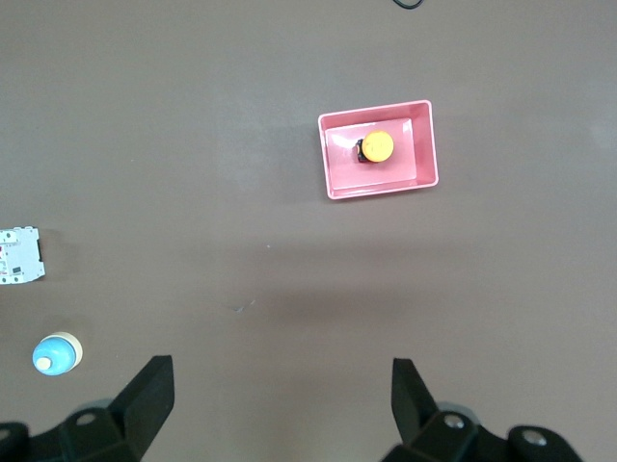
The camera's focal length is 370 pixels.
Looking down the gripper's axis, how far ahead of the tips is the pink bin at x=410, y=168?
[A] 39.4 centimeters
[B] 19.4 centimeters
[A]
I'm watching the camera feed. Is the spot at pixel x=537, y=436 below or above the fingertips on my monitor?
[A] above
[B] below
[B]
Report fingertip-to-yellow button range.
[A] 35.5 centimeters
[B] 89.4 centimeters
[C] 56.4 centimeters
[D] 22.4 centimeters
[A]
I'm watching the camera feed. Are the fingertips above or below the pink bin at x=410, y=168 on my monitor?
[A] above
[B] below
[B]
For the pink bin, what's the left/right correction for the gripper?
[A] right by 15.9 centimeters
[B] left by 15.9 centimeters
[A]
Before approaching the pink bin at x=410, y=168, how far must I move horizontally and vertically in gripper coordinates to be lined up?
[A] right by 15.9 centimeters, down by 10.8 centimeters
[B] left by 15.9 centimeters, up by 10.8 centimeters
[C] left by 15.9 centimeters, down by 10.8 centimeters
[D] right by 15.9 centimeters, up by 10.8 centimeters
[D]
